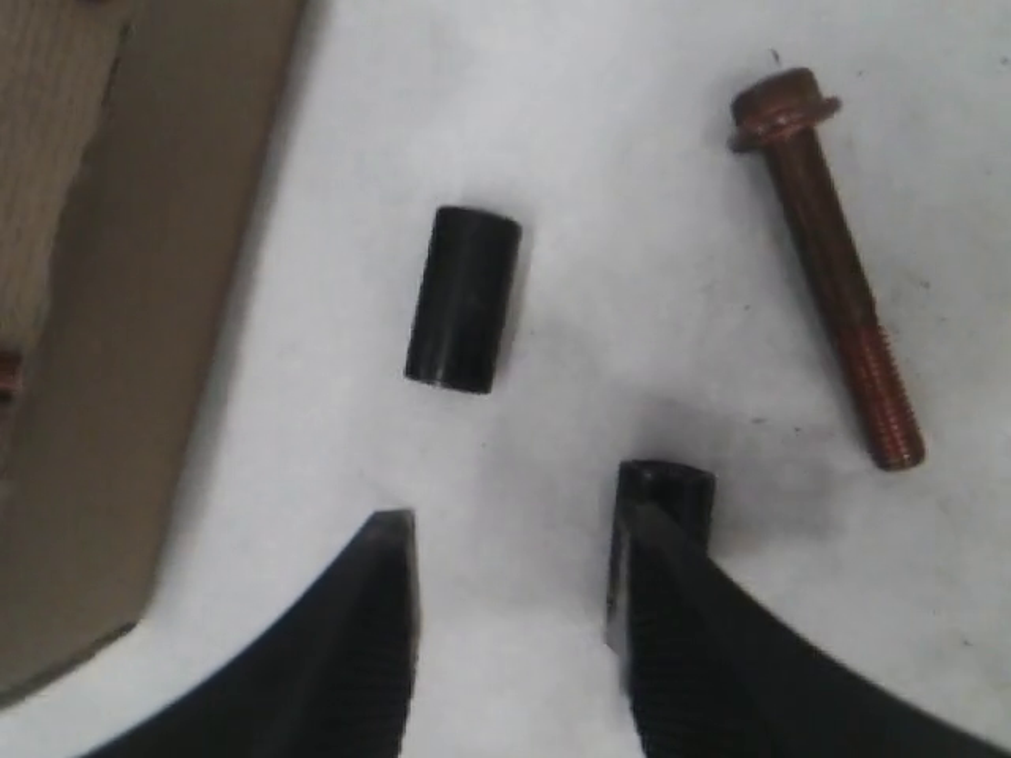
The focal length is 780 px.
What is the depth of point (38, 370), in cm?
10.8
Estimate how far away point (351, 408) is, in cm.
16.1
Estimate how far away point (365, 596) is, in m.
0.089
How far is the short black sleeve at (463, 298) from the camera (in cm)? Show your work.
Actual size ≈ 3.3 cm
Endpoints: (446, 387), (482, 210)
Size in pixels = √((482 − 446)² + (387 − 210)²) = 181 px
Depth = focal length × actual size ÷ size in pixels = 780 × 3.3 ÷ 181 = 14.2 cm
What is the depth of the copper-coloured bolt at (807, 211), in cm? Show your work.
Actual size ≈ 6.6 cm
Endpoints: (774, 77), (861, 429)
Size in pixels = √((861 − 774)² + (429 − 77)²) = 363 px
Depth = focal length × actual size ÷ size in pixels = 780 × 6.6 ÷ 363 = 14.2 cm
